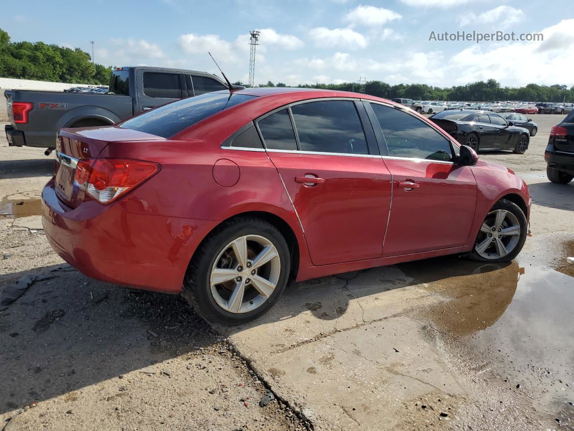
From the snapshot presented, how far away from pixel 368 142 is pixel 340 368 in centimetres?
182

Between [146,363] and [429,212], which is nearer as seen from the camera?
[146,363]

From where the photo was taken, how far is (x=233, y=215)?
288 cm

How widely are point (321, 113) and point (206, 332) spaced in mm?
1829

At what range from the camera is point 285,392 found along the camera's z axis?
2.52 metres

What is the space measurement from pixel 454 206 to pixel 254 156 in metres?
2.11

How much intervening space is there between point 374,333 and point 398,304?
593mm

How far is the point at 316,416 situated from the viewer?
2.34 metres

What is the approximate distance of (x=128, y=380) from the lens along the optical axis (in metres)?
2.54

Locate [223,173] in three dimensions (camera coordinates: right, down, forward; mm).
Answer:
(-401, -260, 2873)

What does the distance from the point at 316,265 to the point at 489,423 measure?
1538 mm

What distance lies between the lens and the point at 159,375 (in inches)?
103

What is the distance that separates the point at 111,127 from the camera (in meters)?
3.57

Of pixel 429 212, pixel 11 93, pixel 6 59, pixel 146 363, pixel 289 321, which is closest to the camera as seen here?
pixel 146 363

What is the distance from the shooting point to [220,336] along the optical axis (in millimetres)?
3057

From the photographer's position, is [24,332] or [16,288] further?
[16,288]

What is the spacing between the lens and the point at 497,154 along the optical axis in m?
16.3

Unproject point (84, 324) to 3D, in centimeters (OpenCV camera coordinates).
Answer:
(-136, 73, 307)

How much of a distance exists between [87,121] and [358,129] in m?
5.94

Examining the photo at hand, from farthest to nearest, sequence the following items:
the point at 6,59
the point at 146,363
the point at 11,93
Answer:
1. the point at 6,59
2. the point at 11,93
3. the point at 146,363

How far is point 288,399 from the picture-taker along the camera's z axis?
2.46 metres

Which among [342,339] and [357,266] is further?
[357,266]

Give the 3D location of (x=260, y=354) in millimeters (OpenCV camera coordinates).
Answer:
(-165, 870, 2879)
